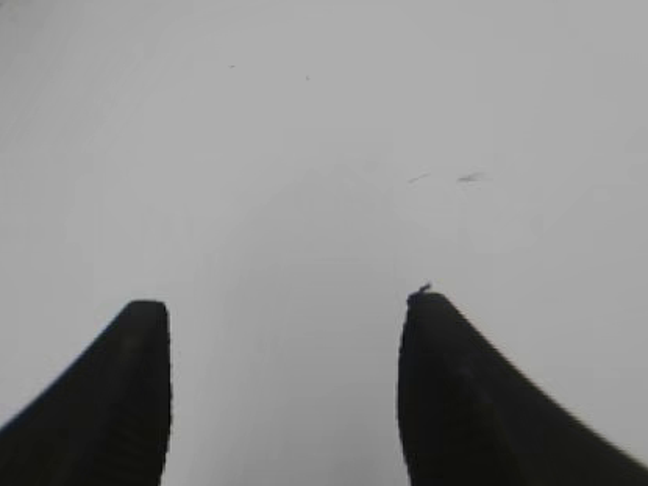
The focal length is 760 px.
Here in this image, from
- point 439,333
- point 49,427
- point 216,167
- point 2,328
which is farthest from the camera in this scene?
point 216,167

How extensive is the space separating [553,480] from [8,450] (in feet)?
0.174

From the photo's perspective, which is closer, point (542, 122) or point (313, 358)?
point (313, 358)

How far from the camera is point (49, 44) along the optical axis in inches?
15.82

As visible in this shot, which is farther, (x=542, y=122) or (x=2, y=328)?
(x=542, y=122)

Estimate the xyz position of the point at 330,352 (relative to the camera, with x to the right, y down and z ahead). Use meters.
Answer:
(0.003, 0.047, 0.332)

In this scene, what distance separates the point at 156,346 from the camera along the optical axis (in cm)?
10.5

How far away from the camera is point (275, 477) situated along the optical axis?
30.2 centimetres

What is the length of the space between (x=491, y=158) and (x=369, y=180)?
0.220 feet

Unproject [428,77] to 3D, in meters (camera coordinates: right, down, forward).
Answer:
(0.058, -0.092, 0.422)

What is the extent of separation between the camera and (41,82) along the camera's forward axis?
0.388 metres

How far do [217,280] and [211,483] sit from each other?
0.087 metres

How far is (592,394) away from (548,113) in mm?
158

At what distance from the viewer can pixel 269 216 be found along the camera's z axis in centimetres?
36.4

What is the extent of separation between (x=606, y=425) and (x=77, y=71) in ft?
0.999

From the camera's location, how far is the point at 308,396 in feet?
1.052

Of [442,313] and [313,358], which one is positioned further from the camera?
[313,358]

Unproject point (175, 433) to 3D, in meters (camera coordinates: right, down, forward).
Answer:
(-0.059, 0.075, 0.306)

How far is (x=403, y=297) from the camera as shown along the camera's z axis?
35.0cm

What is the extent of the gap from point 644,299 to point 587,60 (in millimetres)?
153

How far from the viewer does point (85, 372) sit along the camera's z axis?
3.66 inches

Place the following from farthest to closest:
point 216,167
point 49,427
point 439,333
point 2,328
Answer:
1. point 216,167
2. point 2,328
3. point 439,333
4. point 49,427

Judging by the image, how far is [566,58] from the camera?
442 millimetres
